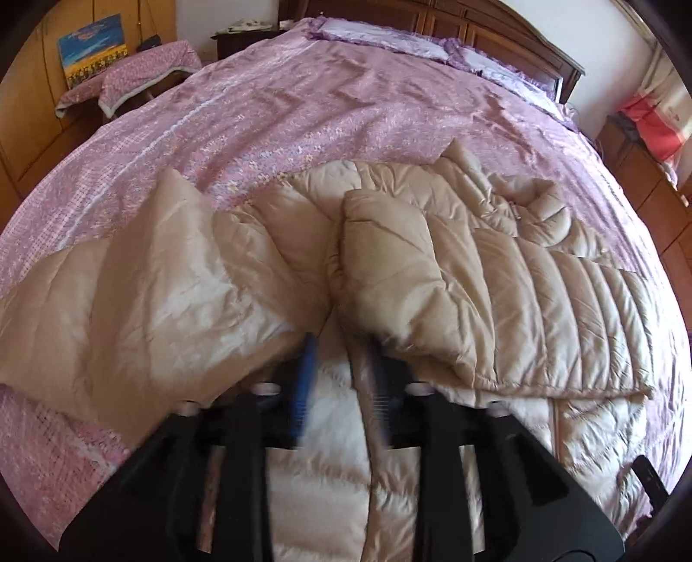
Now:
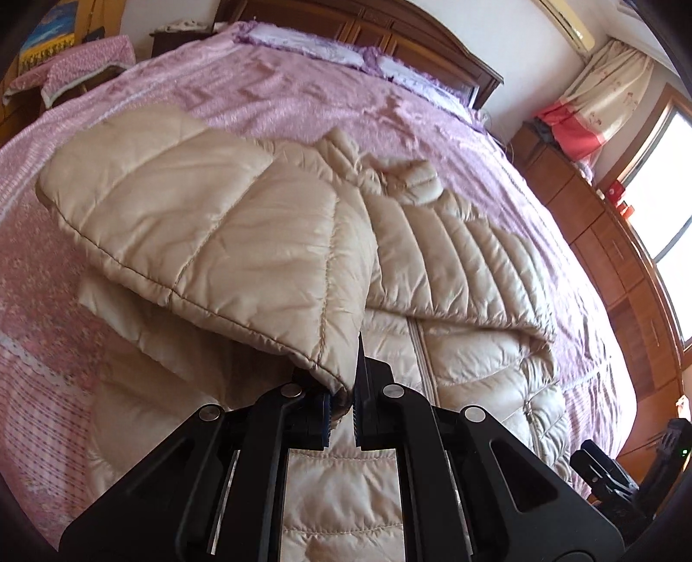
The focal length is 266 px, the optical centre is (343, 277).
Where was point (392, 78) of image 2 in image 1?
[480, 72]
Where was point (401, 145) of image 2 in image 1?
[521, 160]
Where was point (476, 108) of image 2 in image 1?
[563, 102]
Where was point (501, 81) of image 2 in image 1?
[582, 72]
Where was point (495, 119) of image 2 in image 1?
[582, 114]
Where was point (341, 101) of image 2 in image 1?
[447, 104]
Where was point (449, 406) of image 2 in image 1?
hidden
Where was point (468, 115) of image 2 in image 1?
[558, 111]
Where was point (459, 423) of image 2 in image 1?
on the gripper
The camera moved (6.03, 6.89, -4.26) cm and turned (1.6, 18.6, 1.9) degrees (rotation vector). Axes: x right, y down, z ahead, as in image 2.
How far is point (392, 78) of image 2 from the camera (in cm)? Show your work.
Same point in image 1: (480, 72)
Lens distortion: too large to triangulate
Depth ≈ 103.2 cm
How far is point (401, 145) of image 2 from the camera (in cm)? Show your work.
Same point in image 1: (521, 160)
Lens distortion: too large to triangulate
Depth ≈ 49.3 cm
